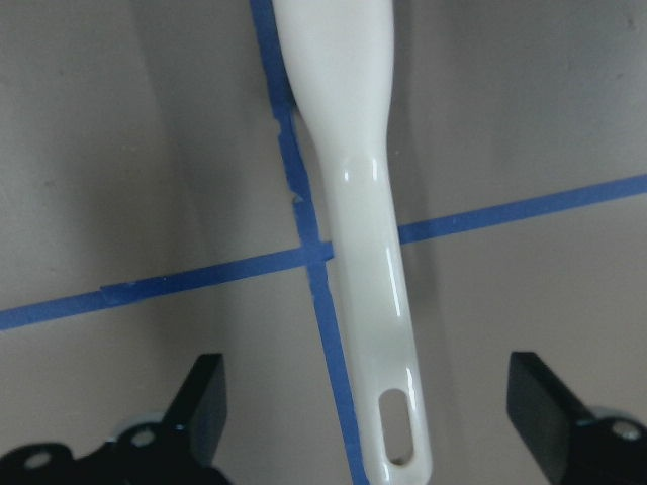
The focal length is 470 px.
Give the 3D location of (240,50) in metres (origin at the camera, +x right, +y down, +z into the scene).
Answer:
(-0.038, -0.080, 0.198)

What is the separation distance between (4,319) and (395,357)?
189 mm

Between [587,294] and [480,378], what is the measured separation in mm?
75

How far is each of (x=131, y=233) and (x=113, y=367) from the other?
7.3cm

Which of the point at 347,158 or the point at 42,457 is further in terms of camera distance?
the point at 347,158

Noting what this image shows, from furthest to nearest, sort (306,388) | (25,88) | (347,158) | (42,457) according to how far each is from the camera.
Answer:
1. (306,388)
2. (25,88)
3. (347,158)
4. (42,457)

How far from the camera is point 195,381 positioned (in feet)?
0.396

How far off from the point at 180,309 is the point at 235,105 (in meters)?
0.103

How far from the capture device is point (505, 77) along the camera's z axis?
21.5 centimetres

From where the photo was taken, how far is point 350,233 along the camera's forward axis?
0.167 metres

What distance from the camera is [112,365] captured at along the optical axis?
24.0 cm

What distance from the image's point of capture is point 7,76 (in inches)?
7.53

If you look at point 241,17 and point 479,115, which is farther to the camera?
point 479,115

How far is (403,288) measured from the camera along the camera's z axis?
16.9 centimetres

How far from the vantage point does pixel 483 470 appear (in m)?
0.294

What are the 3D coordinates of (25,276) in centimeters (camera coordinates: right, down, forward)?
(-14.2, 1.6, 21.9)

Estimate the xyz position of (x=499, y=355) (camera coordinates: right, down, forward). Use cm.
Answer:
(9.5, 6.4, 26.6)

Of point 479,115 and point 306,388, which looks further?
point 306,388

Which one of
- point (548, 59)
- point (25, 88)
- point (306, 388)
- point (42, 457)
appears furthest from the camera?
point (306, 388)

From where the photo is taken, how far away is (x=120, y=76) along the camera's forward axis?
0.643 feet

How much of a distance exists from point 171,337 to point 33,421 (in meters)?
0.088

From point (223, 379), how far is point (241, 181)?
103 mm

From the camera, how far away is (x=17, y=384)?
9.34 inches
